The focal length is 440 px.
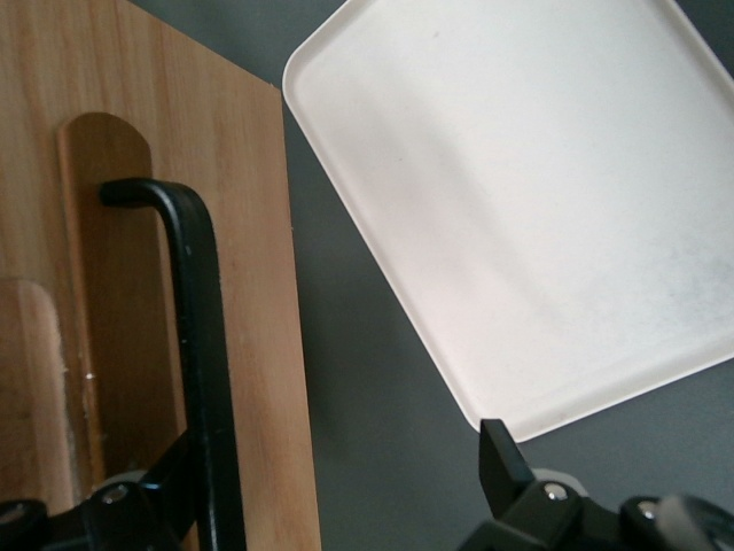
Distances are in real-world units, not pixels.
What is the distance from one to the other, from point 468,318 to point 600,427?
128 mm

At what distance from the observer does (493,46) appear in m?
0.341

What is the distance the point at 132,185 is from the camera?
0.428ft

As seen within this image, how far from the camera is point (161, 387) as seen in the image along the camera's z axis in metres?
0.147

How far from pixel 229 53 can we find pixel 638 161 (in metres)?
0.380

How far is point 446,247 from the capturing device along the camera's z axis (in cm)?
36.8

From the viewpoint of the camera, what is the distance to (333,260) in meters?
0.411

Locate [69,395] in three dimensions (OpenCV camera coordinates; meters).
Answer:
(-0.086, 0.034, 0.124)

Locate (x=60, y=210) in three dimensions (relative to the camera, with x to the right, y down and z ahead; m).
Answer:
(-0.091, -0.019, 0.127)

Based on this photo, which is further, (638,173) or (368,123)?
(368,123)

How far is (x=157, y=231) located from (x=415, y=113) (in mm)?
271

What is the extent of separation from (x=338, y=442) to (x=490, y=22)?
0.388m

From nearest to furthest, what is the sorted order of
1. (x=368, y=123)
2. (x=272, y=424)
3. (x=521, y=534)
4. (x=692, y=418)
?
(x=521, y=534) < (x=272, y=424) < (x=692, y=418) < (x=368, y=123)

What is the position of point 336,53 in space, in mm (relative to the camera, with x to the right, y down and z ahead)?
(-32, -198, 392)

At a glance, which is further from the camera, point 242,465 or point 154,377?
point 242,465

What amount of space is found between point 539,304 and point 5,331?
0.322 m

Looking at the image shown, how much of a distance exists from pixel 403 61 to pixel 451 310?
0.699ft

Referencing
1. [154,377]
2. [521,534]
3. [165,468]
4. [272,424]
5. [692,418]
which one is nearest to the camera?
[521,534]

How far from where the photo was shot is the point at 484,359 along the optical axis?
0.363 meters

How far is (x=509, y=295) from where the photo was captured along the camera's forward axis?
35.1cm

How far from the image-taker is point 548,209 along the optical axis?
0.336 metres

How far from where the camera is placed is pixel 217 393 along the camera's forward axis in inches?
4.81

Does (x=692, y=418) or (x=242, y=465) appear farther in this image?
(x=692, y=418)
